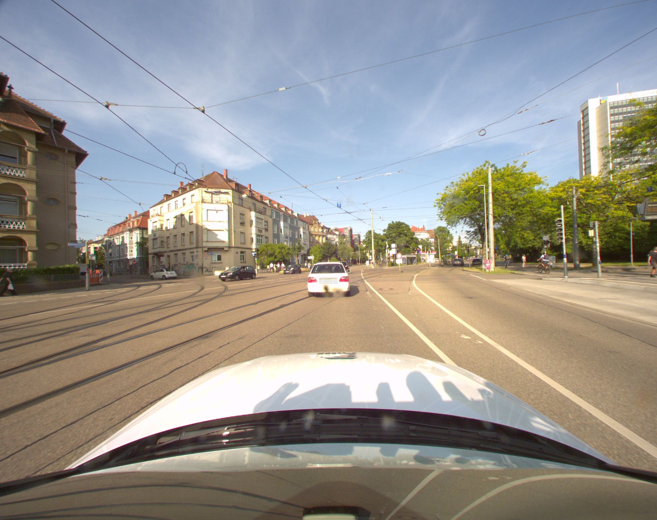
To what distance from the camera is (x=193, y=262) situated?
41202 millimetres

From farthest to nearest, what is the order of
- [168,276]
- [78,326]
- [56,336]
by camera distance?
[168,276] → [78,326] → [56,336]

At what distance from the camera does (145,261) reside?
57929 mm

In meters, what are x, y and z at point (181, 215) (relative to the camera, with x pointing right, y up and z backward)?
(-26.95, 7.53, -43.77)

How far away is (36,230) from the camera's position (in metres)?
19.5

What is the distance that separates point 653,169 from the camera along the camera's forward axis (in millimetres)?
13288

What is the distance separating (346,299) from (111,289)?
19.1m

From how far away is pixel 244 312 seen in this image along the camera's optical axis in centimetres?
756

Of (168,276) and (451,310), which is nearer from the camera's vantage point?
(451,310)

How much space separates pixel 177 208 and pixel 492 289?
50190 mm

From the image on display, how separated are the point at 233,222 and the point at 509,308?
1651 inches

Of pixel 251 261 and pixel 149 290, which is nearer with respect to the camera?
pixel 149 290

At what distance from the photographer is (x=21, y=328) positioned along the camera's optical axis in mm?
6273

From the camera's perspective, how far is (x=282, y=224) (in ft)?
194

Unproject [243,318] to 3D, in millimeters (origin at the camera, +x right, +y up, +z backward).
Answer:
(-2438, -1609, -6725)

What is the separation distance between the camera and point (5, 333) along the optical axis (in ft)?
19.1

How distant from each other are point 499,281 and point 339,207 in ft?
36.7

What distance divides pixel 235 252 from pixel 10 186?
24685 millimetres

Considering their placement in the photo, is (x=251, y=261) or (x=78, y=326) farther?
(x=251, y=261)

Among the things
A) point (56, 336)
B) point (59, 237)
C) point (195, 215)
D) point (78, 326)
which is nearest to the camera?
point (56, 336)

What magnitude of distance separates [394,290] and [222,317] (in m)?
7.79

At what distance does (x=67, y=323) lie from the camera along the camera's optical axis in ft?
22.1

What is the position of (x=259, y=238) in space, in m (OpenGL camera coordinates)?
(-14.55, 3.86, -48.78)
